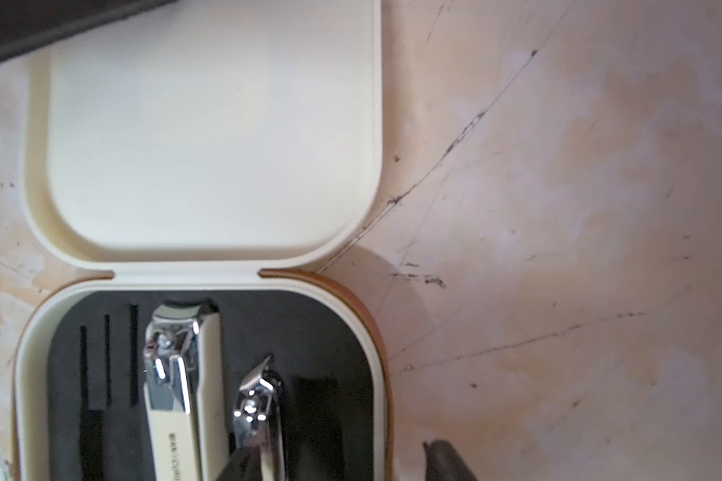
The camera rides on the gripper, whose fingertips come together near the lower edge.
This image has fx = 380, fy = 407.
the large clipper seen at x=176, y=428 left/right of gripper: left
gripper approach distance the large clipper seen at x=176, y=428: 0.009 m
